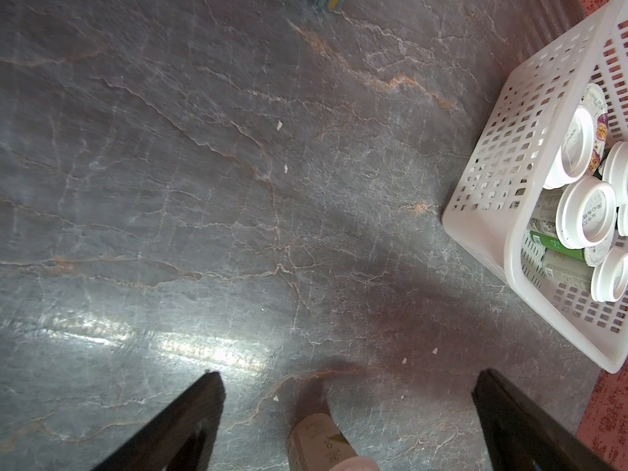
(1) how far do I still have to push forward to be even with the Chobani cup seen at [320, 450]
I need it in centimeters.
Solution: 5.2 cm ahead.
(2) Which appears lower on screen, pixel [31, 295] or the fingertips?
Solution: In the image, the fingertips appear lower than pixel [31, 295].
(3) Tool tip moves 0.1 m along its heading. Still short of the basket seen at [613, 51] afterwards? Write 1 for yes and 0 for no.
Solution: 1
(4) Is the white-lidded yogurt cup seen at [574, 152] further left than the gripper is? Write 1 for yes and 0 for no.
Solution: 0
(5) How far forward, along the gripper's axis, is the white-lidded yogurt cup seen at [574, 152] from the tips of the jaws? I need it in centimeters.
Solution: Estimated 19.5 cm.
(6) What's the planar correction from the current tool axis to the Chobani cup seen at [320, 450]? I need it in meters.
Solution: Shift 0.023 m left and 0.150 m down.
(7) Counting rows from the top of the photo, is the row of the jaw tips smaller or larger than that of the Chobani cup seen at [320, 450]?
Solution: The row number is smaller for the jaw tips.
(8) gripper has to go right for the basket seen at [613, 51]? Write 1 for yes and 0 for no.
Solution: 1
